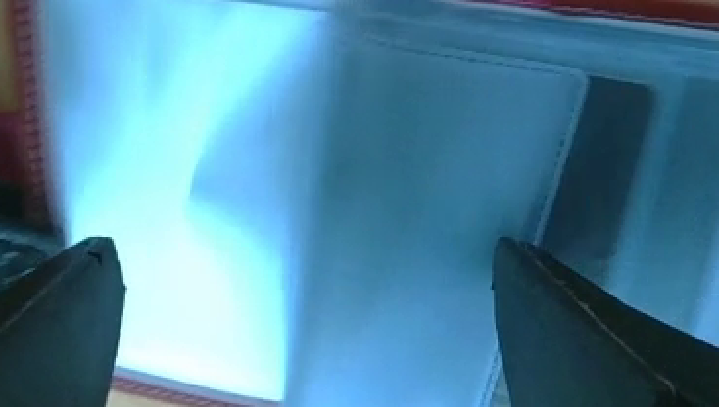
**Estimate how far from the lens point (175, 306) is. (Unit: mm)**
182 millimetres from the camera.

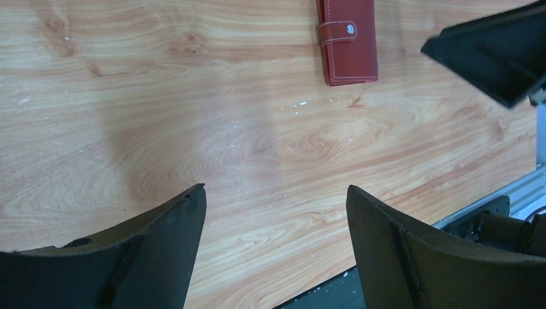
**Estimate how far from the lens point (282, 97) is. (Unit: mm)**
282 millimetres from the camera.

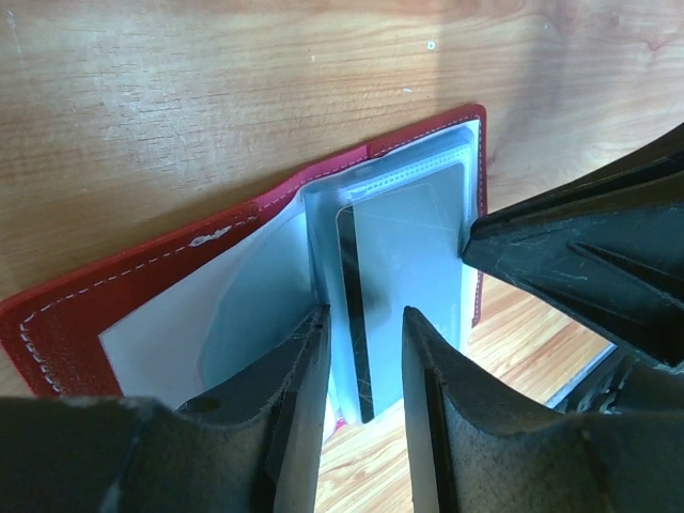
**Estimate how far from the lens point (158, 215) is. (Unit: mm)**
110 millimetres from the camera.

